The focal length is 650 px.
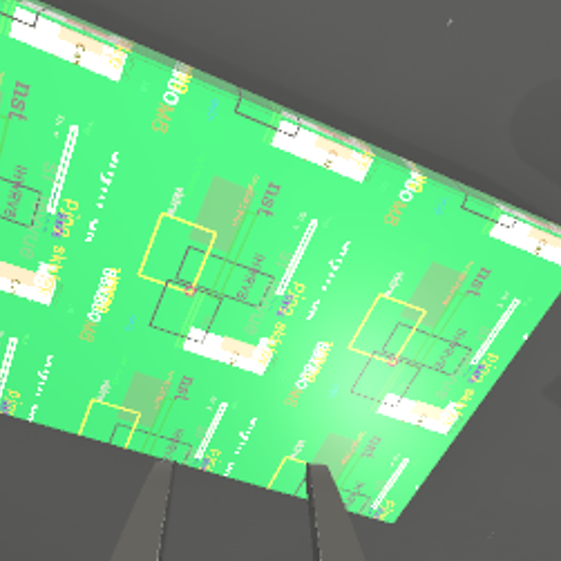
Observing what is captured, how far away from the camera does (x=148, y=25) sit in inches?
7.50

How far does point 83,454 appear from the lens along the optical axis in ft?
0.852

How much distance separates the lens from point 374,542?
0.969 feet

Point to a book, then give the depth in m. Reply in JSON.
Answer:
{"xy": [211, 269], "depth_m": 0.208}

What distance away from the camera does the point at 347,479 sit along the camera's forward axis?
25.4 cm

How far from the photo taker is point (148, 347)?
8.65 inches

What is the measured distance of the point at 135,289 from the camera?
210 millimetres
